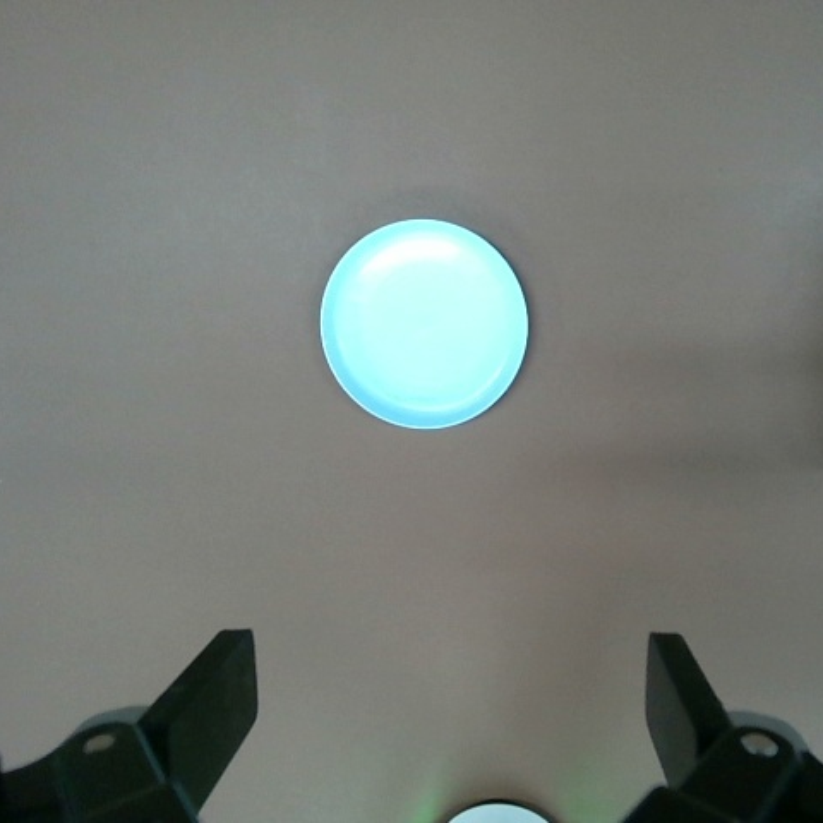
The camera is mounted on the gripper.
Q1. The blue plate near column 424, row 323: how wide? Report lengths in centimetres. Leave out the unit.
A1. 18.7

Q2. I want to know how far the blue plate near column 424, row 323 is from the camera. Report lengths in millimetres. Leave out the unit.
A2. 601

